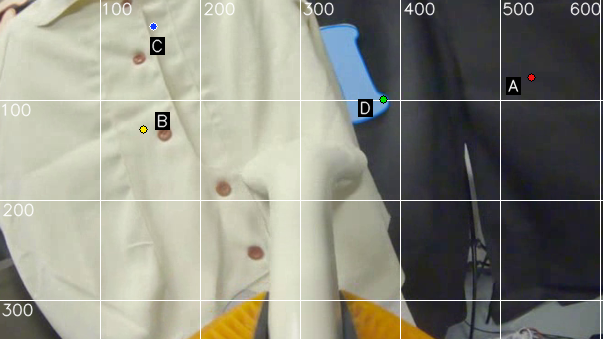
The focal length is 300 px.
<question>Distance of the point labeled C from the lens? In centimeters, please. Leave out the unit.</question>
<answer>28</answer>
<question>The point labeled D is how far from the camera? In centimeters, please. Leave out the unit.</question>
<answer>76</answer>
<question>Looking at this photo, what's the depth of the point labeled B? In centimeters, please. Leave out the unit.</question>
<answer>27</answer>
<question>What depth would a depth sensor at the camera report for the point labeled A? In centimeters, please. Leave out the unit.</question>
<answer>65</answer>
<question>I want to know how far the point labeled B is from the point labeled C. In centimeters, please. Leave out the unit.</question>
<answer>15</answer>
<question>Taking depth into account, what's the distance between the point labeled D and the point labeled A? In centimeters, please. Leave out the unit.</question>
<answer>47</answer>
